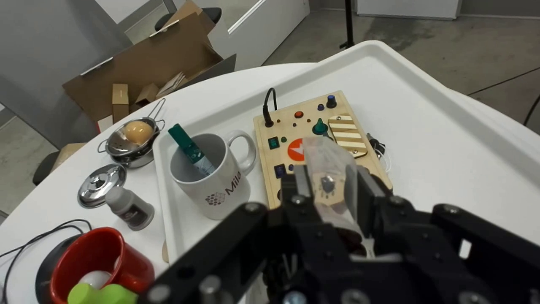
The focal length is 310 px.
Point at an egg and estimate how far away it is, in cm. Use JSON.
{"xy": [137, 129], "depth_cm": 56.9}
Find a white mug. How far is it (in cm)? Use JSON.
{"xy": [218, 191], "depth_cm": 38.7}
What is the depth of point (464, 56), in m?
1.556
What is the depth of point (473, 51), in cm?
156.1
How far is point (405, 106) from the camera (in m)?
0.491
